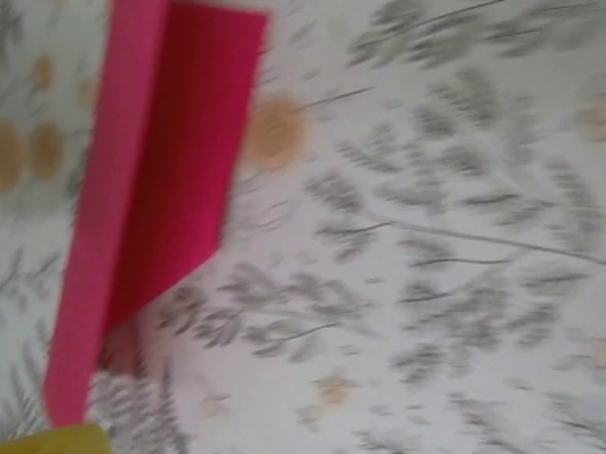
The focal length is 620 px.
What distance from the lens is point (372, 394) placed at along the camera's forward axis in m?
0.215

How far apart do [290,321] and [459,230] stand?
0.252 feet

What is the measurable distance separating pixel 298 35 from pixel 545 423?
0.157 meters

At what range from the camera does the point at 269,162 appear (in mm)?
238

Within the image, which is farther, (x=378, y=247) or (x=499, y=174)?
(x=378, y=247)

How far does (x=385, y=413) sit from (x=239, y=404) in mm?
67

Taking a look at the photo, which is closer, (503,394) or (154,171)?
(503,394)

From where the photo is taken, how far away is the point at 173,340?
27.4 cm

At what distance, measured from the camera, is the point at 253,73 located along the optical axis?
0.240 metres

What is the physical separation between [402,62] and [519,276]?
0.080 metres

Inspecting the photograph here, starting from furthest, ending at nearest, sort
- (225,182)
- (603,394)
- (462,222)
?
(225,182) > (462,222) > (603,394)

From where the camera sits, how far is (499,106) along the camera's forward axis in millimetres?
184

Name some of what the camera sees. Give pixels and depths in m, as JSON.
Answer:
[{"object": "sheet", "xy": [178, 151], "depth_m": 0.261}]

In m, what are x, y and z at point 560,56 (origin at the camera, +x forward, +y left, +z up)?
(0.172, -0.075, 0.050)

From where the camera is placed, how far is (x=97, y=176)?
9.30 inches

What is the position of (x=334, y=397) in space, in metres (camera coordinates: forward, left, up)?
(0.225, -0.012, -0.062)

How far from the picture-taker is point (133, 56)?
22.2cm

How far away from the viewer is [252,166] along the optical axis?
24.3 centimetres
